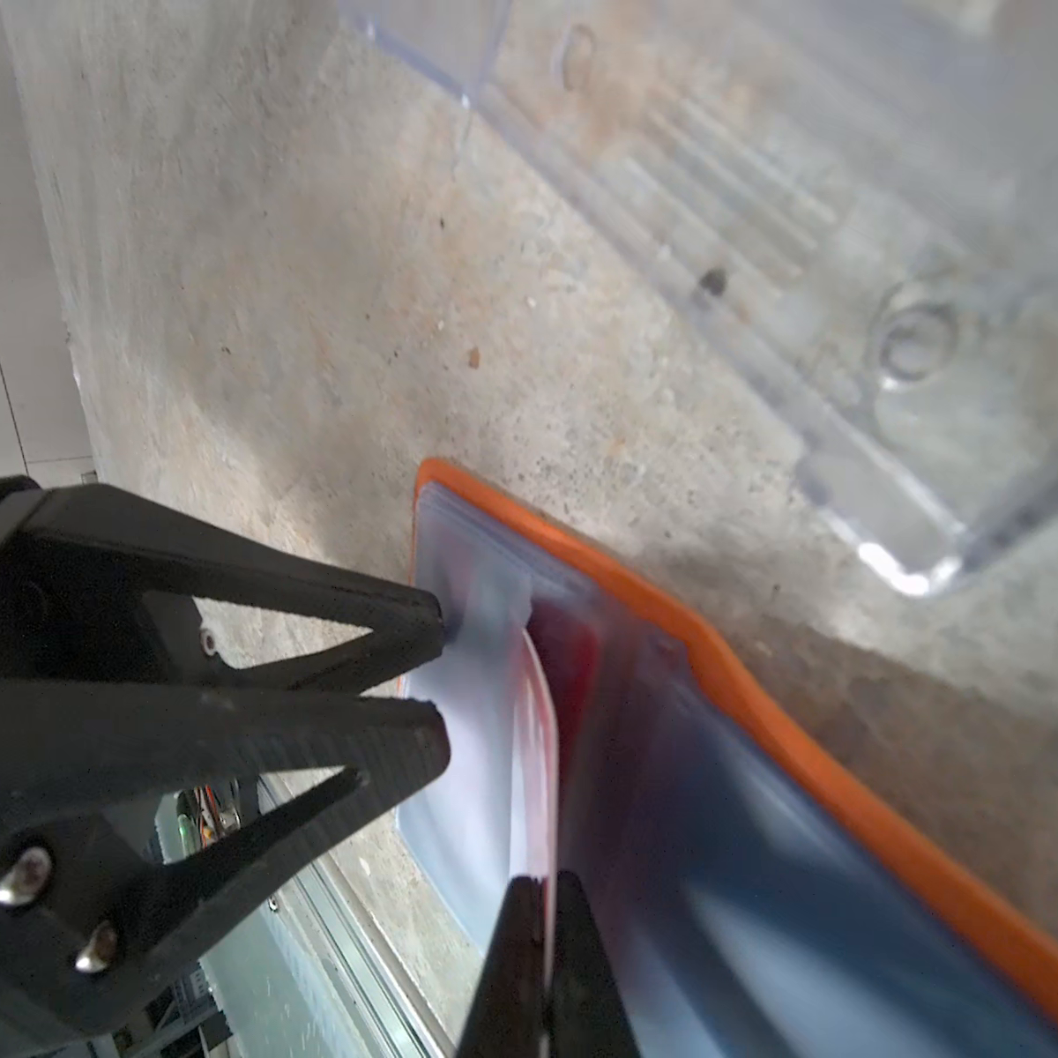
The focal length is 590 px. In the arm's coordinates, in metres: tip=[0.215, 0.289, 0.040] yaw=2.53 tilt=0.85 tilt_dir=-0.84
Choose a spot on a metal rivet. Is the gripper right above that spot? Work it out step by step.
Metal rivet: pixel (26, 879)
Spot straight below the gripper: (612, 842)
Gap right in the picture ≈ -0.048 m
Gap up in the picture ≈ 0.009 m (measured in the arm's xy plane; from this camera angle, the point appears below the landing spot)
Picture right, in the arm's axes = (cos(yaw), sin(yaw)) = (cos(2.53), sin(2.53)) = (-0.819, 0.574)
Picture up, in the arm's axes = (-sin(yaw), cos(yaw)) = (-0.574, -0.819)
Move = gap right × picture right + gap up × picture up = -0.048 × (-0.819, 0.574) + 0.009 × (-0.574, -0.819) = (0.034, -0.035) m
Target = tip + move = (0.215, 0.289) + (0.034, -0.035) = (0.249, 0.254) m
Distance to move = √(0.034² + (-0.035)²) = 0.049 m
Lined up (within 0.02 m)? 0.049 ≥ 0.02, so no
